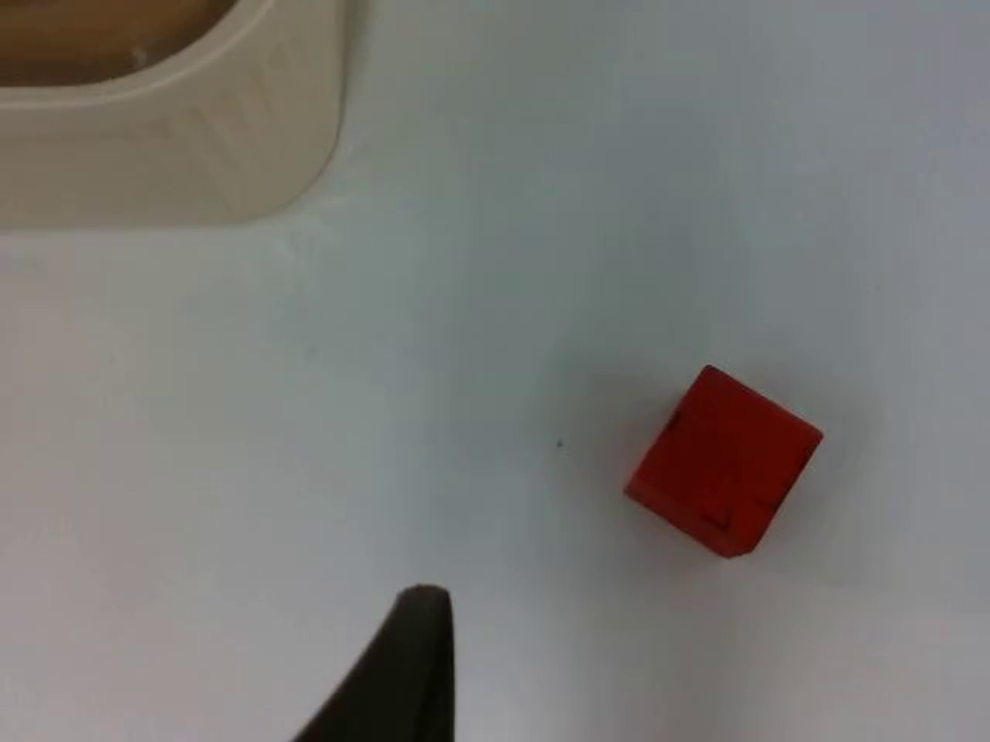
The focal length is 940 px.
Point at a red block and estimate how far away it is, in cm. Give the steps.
Pixel: (724, 461)
Edge pixels: (664, 428), (783, 501)
Size in the image = sqrt((783 - 664)^2 + (501 - 428)^2) = 140 px
Physical size: about 4.8 cm
Distance = focal length * physical size / size in the image = 940 * 4.8 / 140 = 32.2 cm
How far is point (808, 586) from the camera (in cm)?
37.8
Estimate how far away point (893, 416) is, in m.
0.392
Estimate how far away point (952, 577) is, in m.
0.377
